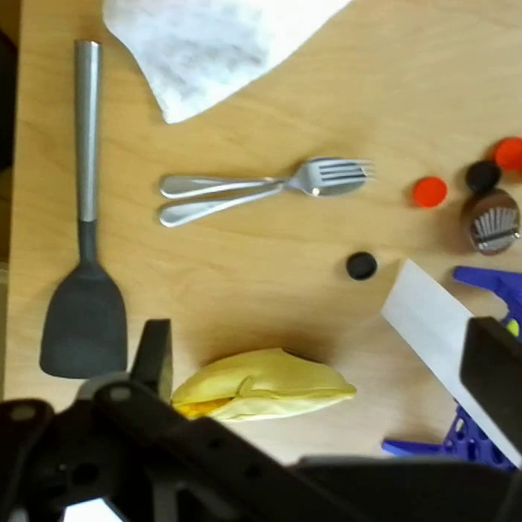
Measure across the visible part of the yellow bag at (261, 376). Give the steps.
Real size ≈ 7.9 cm
Opposite edges: (259, 350), (265, 418)
Size in pixels = √((265 - 259)² + (418 - 350)²) = 68 px
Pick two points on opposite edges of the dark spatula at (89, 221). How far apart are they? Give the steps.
Real size ≈ 33.3 cm
Opposite edges: (82, 377), (98, 43)
Size in pixels = √((98 - 82)² + (377 - 43)²) = 334 px
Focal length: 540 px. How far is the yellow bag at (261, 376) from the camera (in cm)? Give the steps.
Depth = focal length × real size / size in pixels = 540 × 7.9 / 68 = 62.7 cm
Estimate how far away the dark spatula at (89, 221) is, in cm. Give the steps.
Depth = focal length × real size / size in pixels = 540 × 33.3 / 334 = 53.8 cm
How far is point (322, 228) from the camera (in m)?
0.552
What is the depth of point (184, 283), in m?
0.581
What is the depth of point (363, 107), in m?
0.493
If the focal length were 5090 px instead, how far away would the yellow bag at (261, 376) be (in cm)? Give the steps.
Depth = focal length × real size / size in pixels = 5090 × 7.9 / 68 = 591.3 cm
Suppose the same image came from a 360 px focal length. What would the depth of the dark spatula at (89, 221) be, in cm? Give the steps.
Depth = focal length × real size / size in pixels = 360 × 33.3 / 334 = 35.9 cm
